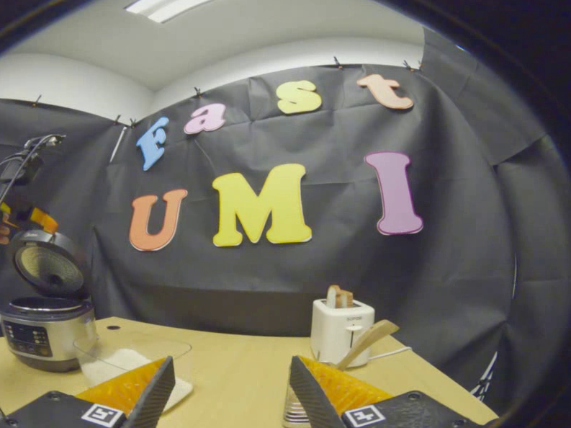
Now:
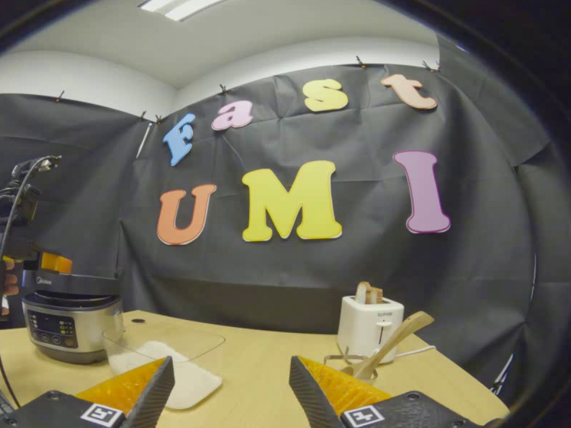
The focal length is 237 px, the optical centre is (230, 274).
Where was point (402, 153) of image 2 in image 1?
[374, 154]
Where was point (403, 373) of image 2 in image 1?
[377, 375]
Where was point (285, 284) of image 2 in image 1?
[256, 289]
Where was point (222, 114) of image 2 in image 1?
[195, 117]
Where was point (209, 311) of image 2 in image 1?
[183, 316]
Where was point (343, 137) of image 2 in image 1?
[315, 140]
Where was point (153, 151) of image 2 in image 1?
[126, 156]
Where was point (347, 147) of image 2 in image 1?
[318, 149]
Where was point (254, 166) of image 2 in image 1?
[224, 170]
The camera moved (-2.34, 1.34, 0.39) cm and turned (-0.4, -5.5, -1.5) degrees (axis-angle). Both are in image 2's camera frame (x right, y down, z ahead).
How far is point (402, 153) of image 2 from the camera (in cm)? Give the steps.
In image 1: (374, 154)
Lens distortion: too large to triangulate
Estimated depth: about 53.8 cm
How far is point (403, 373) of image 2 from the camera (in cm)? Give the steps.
In image 1: (377, 375)
Lens distortion: too large to triangulate
Estimated depth: about 36.0 cm
